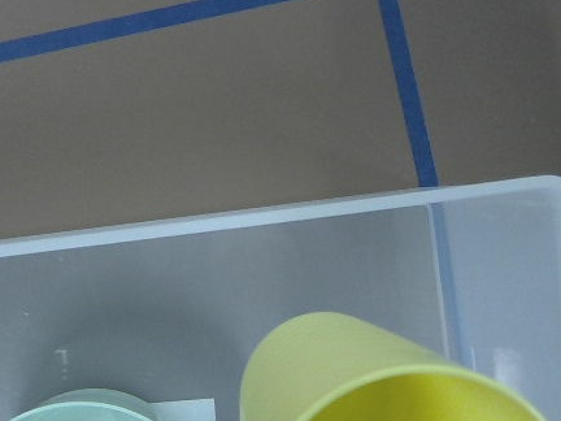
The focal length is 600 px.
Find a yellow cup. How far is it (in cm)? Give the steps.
Pixel: (383, 415)
Edge pixels: (242, 391), (512, 391)
Apparent size = 512 - 242 = 270 px
Real size ~ 9.1 cm
Depth = focal length * real size / apparent size = 600 * 9.1 / 270 = 20.2 cm
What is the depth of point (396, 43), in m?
0.31
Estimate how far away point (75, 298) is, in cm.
30.8
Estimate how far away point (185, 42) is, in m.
0.31
